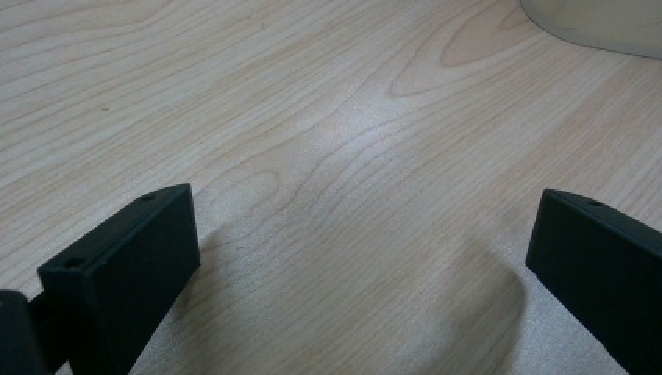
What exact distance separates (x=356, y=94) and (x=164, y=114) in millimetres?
69

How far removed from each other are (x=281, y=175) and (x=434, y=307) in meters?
0.06

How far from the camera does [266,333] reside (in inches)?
3.41

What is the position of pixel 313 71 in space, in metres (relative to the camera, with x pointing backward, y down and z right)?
(-0.130, -0.045, -0.006)

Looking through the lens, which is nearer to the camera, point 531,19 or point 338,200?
point 338,200

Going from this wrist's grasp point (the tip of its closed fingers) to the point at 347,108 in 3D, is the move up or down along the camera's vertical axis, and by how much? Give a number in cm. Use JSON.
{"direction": "up", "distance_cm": 3.5}

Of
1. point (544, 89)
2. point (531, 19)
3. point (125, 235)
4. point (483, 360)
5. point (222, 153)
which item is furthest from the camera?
point (531, 19)

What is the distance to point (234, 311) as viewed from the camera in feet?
0.29

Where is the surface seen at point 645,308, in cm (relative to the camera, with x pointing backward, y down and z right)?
(-6.0, 2.2, 5.6)

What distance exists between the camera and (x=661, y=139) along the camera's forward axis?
123 mm

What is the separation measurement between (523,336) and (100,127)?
0.14 metres

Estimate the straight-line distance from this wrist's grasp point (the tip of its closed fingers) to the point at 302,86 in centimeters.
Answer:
5.1

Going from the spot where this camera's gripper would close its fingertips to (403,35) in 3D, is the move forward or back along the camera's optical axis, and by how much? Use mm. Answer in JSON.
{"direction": "forward", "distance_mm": 30}

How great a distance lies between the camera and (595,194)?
0.11 m

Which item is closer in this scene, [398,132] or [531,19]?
[398,132]

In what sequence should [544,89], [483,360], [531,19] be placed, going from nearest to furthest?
[483,360] < [544,89] < [531,19]

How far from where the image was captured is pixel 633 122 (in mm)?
127

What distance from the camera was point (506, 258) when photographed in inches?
3.90

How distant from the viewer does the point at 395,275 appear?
0.312 feet

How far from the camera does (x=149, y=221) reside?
0.215ft

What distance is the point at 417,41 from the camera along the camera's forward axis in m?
0.14

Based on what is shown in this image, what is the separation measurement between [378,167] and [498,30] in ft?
0.31

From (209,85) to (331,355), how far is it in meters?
0.10

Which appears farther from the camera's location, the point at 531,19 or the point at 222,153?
the point at 531,19

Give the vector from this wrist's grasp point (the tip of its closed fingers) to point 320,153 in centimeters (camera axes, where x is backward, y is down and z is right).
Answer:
(0.0, -1.8, -1.4)

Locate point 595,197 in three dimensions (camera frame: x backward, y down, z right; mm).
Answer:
(-111, 4, 88)

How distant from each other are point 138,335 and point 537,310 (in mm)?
98
